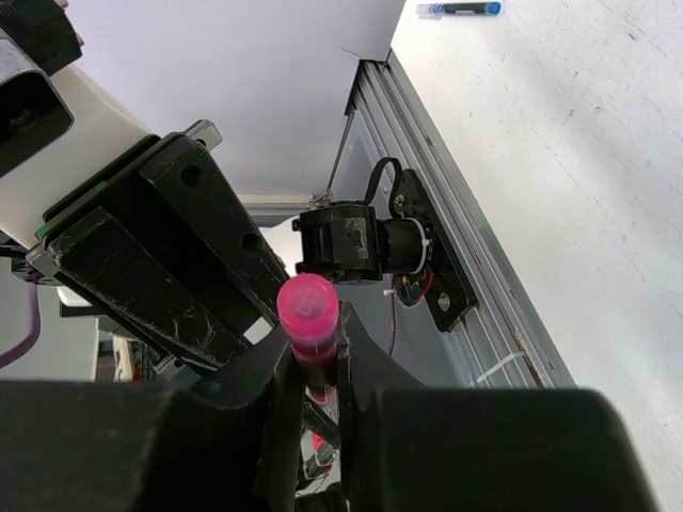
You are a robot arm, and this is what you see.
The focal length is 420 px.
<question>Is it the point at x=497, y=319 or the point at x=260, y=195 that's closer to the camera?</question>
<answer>Should be the point at x=497, y=319.</answer>
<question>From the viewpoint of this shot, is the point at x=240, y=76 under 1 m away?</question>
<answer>Yes.</answer>
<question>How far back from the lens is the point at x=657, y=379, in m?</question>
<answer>Depth: 0.252 m.</answer>
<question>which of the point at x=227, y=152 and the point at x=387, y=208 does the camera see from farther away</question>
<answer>The point at x=227, y=152 is deeper.</answer>
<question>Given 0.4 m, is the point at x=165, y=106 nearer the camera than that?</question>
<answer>No.</answer>
